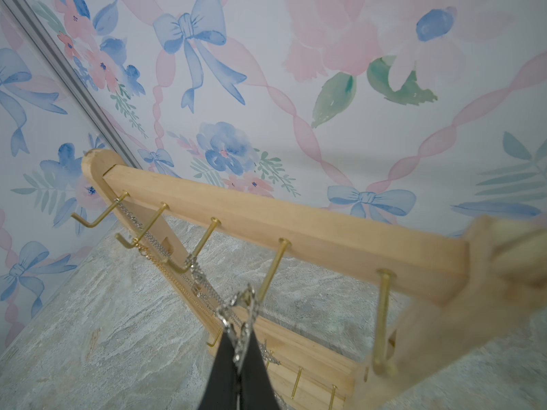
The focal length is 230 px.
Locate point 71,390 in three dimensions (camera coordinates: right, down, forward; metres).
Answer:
(-0.375, 0.324, 0.378)

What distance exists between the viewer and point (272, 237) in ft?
0.356

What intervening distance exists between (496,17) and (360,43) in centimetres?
11.6

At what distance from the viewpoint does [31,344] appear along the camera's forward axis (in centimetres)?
43.8

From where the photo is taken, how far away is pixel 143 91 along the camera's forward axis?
0.473 meters

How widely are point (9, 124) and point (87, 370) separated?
20.31 inches

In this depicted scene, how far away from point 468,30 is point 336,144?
0.183m

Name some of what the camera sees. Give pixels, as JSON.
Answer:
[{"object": "necklace", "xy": [240, 309]}, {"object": "gold hook", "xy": [270, 274]}]

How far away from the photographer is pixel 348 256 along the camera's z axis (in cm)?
9.5

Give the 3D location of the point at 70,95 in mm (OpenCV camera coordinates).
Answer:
(-523, -264, 525)

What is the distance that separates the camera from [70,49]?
0.459 meters

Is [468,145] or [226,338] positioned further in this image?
[468,145]

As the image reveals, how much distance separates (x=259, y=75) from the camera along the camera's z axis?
366 mm

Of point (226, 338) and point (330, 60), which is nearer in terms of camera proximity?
point (226, 338)

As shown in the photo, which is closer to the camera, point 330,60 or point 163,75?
point 330,60

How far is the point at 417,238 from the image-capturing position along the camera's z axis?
8.8 cm

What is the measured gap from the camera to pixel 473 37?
0.266 metres

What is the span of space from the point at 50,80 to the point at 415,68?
0.738m
